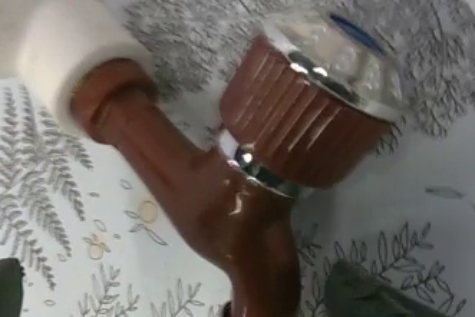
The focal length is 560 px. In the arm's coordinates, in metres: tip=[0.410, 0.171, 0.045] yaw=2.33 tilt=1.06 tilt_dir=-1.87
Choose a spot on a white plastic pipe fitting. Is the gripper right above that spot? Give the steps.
White plastic pipe fitting: pixel (23, 26)
Where the gripper would land: (243, 263)
Error right in the image ≈ -0.051 m
Error up in the image ≈ 0.074 m
Image right, in the arm's axes = (cos(yaw), sin(yaw)) = (cos(2.33), sin(2.33)) = (-0.688, 0.725)
Image up, in the arm's axes = (-sin(yaw), cos(yaw)) = (-0.725, -0.688)
Move = error right * image right + error up * image up = -0.051 * (-0.688, 0.725) + 0.074 * (-0.725, -0.688) = (-0.019, -0.088) m
Goal = tip + move = (0.410, 0.171) + (-0.019, -0.088) = (0.391, 0.083) m
Length of the move = sqrt((-0.019)^2 + (-0.088)^2) = 0.090 m
Lined up (within 0.02 m)? 0.090 >= 0.02, so no
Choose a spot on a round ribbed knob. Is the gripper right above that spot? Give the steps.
Round ribbed knob: pixel (309, 105)
Where the gripper would land: (243, 263)
Error right in the image ≈ 0.042 m
Error up in the image ≈ 0.040 m
Image right, in the arm's axes = (cos(yaw), sin(yaw)) = (cos(2.33), sin(2.33)) = (-0.688, 0.725)
Image up, in the arm's axes = (-sin(yaw), cos(yaw)) = (-0.725, -0.688)
Move = error right * image right + error up * image up = 0.042 * (-0.688, 0.725) + 0.040 * (-0.725, -0.688) = (-0.058, 0.003) m
Goal = tip + move = (0.410, 0.171) + (-0.058, 0.003) = (0.352, 0.174) m
Length of the move = sqrt((-0.058)^2 + 0.003^2) = 0.058 m
Lined up (within 0.02 m)? 0.058 >= 0.02, so no
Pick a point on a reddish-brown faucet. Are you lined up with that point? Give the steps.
Reddish-brown faucet: pixel (221, 185)
Where the gripper would land: (243, 263)
Error right in the image ≈ 0.016 m (measured in the arm's xy plane; from this camera angle, the point appears left of the landing spot)
Error up in the image ≈ 0.023 m
Image right, in the arm's axes = (cos(yaw), sin(yaw)) = (cos(2.33), sin(2.33)) = (-0.688, 0.725)
Image up, in the arm's axes = (-sin(yaw), cos(yaw)) = (-0.725, -0.688)
Move = error right * image right + error up * image up = 0.016 * (-0.688, 0.725) + 0.023 * (-0.725, -0.688) = (-0.028, -0.004) m
Goal = tip + move = (0.410, 0.171) + (-0.028, -0.004) = (0.382, 0.167) m
Length of the move = sqrt((-0.028)^2 + (-0.004)^2) = 0.028 m
Lined up (within 0.02 m)? 0.028 >= 0.02, so no
